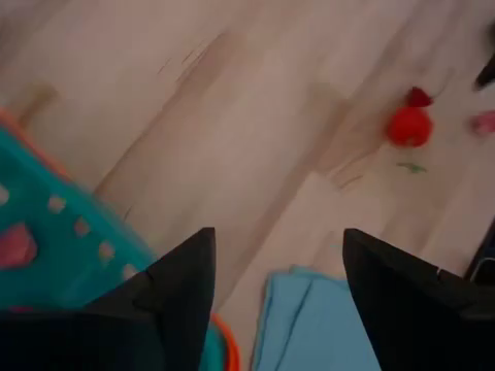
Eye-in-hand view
Input: To get the red strawberry near (418, 99) centred in the shot as soon as possible, should the camera turn left or right?
Output: right
Input: Want the red strawberry near (418, 99) closer to the image centre? Push it from which side, left or right?
Output: right
